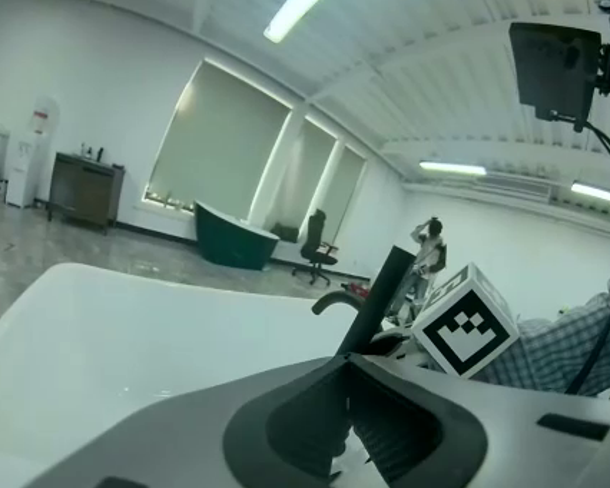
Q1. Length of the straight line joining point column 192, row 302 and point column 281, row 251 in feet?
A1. About 11.4 feet.

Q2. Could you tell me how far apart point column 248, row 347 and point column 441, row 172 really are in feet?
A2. It comes to 16.6 feet.

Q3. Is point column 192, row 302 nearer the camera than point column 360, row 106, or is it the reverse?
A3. It looks like point column 192, row 302 is nearer.

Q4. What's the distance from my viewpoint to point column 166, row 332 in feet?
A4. About 2.5 feet.

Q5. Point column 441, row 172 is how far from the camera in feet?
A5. I'd say 13.6 feet.

